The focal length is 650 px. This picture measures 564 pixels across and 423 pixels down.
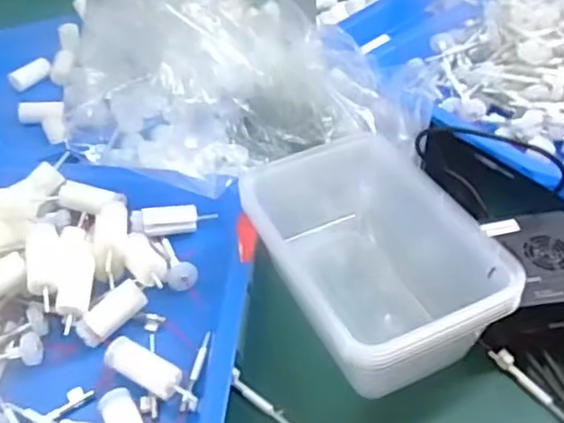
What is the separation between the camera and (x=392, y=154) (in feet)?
1.53

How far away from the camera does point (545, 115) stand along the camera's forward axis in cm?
51.6

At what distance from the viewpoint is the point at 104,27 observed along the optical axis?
1.860 ft

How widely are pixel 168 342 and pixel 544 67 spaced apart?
0.37 metres

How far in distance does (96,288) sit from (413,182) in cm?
23.0

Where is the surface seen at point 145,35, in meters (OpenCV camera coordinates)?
(-0.120, -0.153, 0.553)

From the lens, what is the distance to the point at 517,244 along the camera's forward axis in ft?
1.43

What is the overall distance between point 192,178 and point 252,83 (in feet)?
0.49

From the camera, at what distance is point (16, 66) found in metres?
0.64

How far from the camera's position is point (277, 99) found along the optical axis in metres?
0.60

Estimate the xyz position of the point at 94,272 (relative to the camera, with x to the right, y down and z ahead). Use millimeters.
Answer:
(-131, 41, 447)

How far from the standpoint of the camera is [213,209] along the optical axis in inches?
20.00

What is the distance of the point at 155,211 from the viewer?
489mm

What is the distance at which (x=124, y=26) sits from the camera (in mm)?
558

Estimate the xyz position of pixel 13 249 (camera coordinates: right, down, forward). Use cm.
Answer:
(-18.6, 2.6, 44.3)
